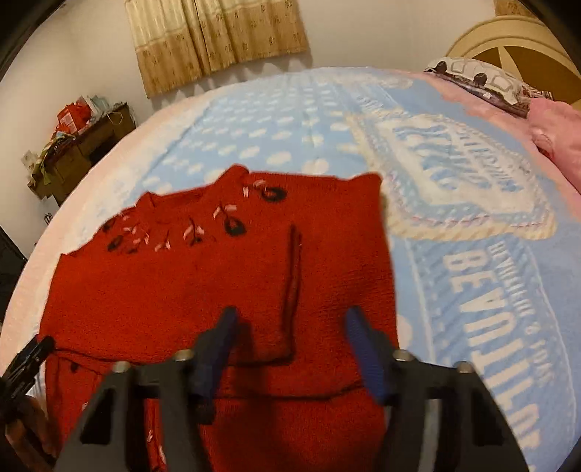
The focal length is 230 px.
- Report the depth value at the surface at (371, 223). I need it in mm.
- 153 mm.
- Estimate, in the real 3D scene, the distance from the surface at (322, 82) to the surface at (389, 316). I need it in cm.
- 72.1 cm.
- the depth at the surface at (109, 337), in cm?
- 13.1 cm.
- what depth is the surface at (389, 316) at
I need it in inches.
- 4.6 in.
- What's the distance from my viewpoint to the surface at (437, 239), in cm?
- 15.8 cm.
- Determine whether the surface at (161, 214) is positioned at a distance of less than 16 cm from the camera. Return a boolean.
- False
